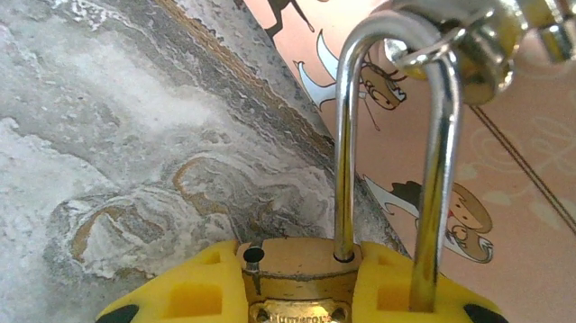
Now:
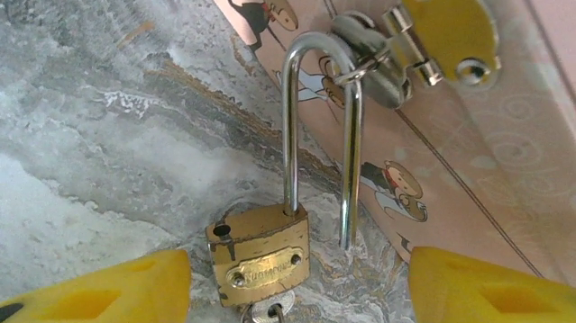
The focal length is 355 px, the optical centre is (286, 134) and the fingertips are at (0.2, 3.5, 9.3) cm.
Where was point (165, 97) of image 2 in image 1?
[129, 13]
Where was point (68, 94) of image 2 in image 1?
out of view
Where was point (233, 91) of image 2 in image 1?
[214, 23]
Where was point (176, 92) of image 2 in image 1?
[143, 9]
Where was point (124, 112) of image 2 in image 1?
[74, 20]
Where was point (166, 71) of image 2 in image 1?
out of view
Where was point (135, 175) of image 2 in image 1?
[74, 98]
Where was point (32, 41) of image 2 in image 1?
out of view
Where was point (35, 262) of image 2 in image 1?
out of view
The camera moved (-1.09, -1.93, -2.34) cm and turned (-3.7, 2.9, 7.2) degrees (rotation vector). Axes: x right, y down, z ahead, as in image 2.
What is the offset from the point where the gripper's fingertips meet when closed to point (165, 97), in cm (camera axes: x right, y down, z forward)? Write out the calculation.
Same point in image 1: (129, 13)
Lens distortion: small
Without the rotation = (129, 13) rotated by (3.7, -2.9, -7.2) degrees = (87, 6)
Parallax in y = 6 - 97 = -91 px
Pixels from centre = 6 - 134 = -128 px
Depth = (focal length * move down - pixels from centre * move ahead) / parallax = (355 * (-1.93) - (-128) * (-2.34)) / (-91) = (-685.15 - 299.52) / (-91) = -984.67 / (-91) = 10.8 cm
Right of the camera = (x - centre x) * depth / focal length = (165 - 286) * 10.8 / 355 = -3.7 cm
Down from the camera = (y - centre y) * depth / focal length = (97 - 134) * 10.8 / 355 = -1.1 cm
From the fingertips = (right, down, depth) - fingertips = (-3.7, -1.1, 10.8) - (0.2, 3.5, 9.3) = (-3.9, -4.6, 1.5) cm
Between the fingers? no
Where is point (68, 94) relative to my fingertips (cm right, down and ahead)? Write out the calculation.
Same point in image 1: out of view, so can't triangulate
Estimated depth ~ 9.6 cm
Right of the camera = (x - centre x) * depth / focal length = (68 - 286) * 9.6 / 355 = -5.9 cm
Down from the camera = (y - centre y) * depth / focal length = (94 - 134) * 9.6 / 355 = -1.1 cm
From the fingertips = (right, down, depth) - fingertips = (-5.9, -1.1, 9.6) - (0.2, 3.5, 9.3) = (-6.1, -4.6, 0.3) cm
Between the fingers? no
